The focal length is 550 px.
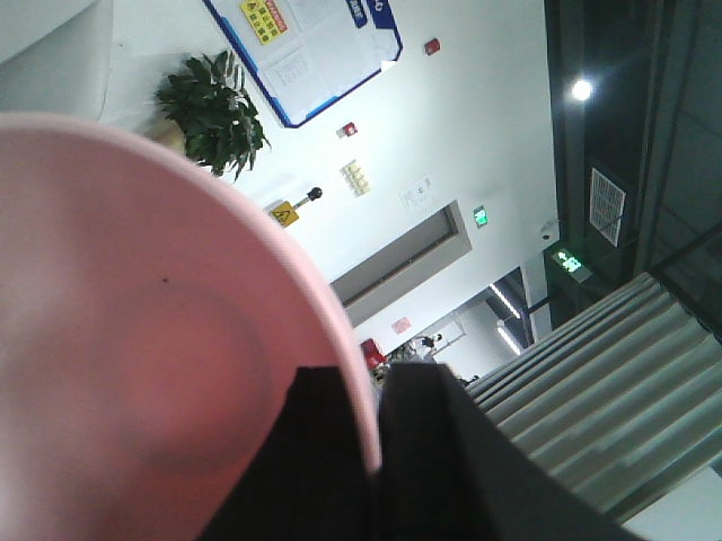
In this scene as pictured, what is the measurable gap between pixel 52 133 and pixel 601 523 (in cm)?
11.0

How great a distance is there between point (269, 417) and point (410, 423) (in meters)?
0.070

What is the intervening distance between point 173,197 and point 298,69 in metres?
3.515

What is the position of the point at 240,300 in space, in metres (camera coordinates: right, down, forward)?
(-0.031, 0.011, 0.147)

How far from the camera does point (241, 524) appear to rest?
7.2 cm

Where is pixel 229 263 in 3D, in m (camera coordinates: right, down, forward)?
(-0.032, 0.001, 0.139)

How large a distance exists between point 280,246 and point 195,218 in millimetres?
38

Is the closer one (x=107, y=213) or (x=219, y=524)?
(x=219, y=524)

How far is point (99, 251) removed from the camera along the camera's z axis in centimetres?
14.2

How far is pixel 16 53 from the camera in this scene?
885 millimetres

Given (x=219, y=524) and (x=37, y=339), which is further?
(x=37, y=339)

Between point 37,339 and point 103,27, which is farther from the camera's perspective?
point 103,27

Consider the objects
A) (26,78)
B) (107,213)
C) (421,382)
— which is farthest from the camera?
(26,78)

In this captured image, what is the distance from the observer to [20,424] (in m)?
0.152

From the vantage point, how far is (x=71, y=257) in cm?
14.3

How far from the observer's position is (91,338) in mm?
156

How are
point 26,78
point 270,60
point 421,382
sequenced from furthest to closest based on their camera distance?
point 270,60 > point 26,78 > point 421,382

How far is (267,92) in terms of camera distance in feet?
11.318

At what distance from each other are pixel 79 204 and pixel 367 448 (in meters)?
0.089

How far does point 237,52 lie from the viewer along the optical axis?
125.31 inches

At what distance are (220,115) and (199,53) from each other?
1.416 ft

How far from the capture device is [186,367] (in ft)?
0.518

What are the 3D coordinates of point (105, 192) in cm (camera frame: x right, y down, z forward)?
(-5.6, -1.5, 12.5)
